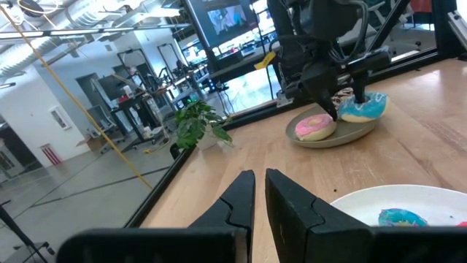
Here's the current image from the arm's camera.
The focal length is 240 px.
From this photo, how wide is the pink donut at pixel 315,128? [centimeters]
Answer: 8 cm, roughly.
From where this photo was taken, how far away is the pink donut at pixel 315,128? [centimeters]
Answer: Maybe 46 cm.
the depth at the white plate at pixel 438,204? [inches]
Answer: That's 10 in.
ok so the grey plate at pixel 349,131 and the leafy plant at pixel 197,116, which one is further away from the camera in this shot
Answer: I think the leafy plant.
